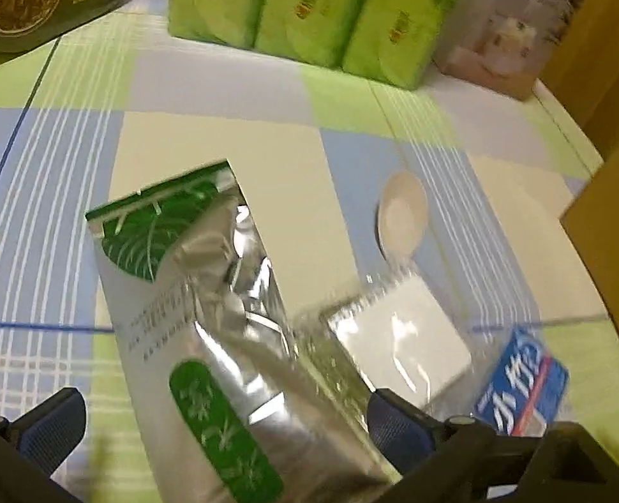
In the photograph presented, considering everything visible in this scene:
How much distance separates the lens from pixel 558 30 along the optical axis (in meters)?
0.472

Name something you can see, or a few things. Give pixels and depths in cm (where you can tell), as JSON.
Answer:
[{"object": "pale spoon", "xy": [400, 214], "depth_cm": 30.9}, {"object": "white carton", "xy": [512, 32], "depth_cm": 47.3}, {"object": "white insert", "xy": [403, 332], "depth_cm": 22.6}, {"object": "blue-labelled clear box", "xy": [521, 390]}, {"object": "dark noodle bowl", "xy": [33, 0], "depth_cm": 29.9}]

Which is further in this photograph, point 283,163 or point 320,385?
point 283,163

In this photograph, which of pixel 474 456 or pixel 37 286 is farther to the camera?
pixel 37 286

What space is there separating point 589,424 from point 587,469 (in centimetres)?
25.5

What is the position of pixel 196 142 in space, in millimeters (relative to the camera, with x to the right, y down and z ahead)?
(-75, -74, 310)

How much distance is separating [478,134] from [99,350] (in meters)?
0.401

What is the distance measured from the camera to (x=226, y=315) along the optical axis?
0.606 ft

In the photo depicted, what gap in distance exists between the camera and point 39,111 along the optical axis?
0.926 ft

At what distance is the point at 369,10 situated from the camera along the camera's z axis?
387 millimetres

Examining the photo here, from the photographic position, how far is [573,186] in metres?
0.467

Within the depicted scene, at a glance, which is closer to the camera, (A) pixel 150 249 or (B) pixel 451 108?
(A) pixel 150 249

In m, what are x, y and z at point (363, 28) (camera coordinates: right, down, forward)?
(0.055, -0.202, 0.401)

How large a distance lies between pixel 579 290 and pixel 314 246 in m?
0.239

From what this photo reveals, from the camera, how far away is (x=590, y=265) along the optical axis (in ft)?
1.219

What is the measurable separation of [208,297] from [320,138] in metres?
0.204

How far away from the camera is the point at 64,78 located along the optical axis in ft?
1.024

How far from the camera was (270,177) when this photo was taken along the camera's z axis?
310mm
